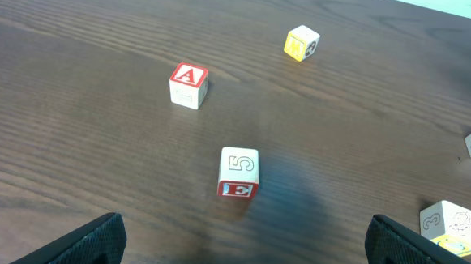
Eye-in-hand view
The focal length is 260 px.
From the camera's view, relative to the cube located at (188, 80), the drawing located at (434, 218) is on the right.
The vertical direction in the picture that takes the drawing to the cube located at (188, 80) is up.
